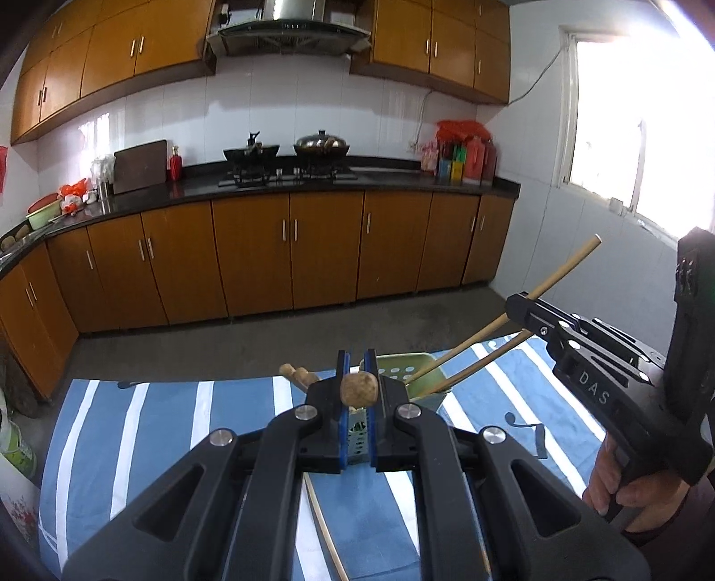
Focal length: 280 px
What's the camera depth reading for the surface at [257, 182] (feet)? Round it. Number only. 4
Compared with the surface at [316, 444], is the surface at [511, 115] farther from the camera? Yep
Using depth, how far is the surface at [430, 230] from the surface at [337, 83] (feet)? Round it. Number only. 4
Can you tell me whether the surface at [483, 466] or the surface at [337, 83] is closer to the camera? surface at [483, 466]
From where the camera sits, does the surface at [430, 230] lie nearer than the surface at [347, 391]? Nope
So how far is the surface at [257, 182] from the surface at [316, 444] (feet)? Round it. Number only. 4
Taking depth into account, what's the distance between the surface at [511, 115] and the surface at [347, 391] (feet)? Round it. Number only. 7
